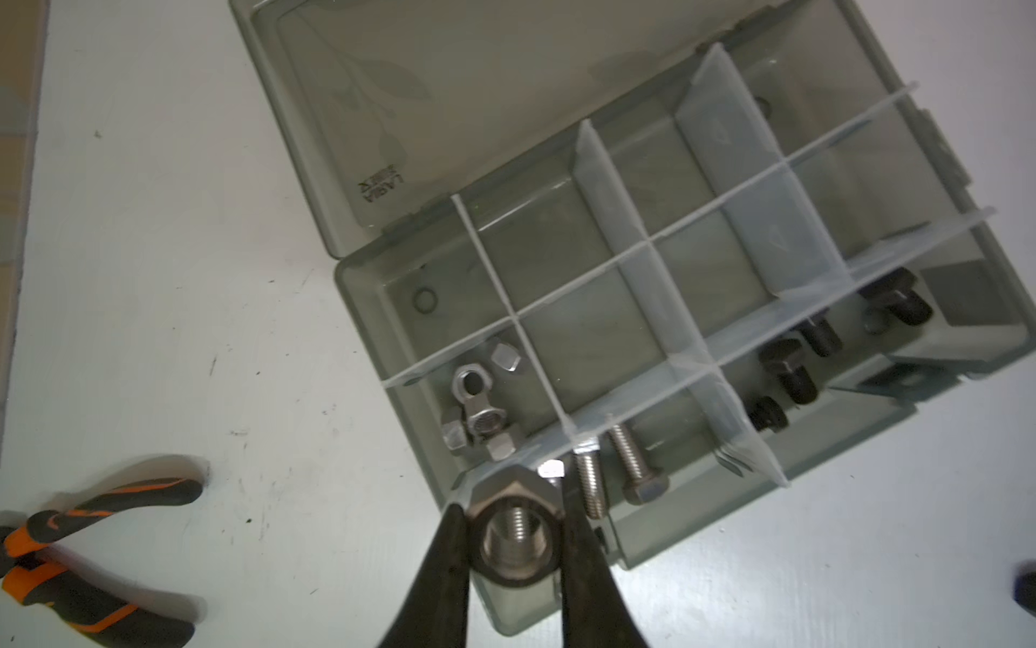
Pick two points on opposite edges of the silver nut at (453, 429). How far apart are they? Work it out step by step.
Physical size ≈ 2.3 cm
Opposite edges: (448, 408), (459, 449)
Size in pixels = √((459 - 448)² + (449 - 408)²) = 42 px
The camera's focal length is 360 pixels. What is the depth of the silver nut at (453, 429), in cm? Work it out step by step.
Depth = focal length · physical size / size in pixels = 360 · 2.3 / 42 = 19.7 cm
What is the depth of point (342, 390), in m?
0.234
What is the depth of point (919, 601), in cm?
21.0
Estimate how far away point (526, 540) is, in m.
0.090
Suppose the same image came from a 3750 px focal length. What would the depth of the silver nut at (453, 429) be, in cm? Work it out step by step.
Depth = focal length · physical size / size in pixels = 3750 · 2.3 / 42 = 205.4 cm
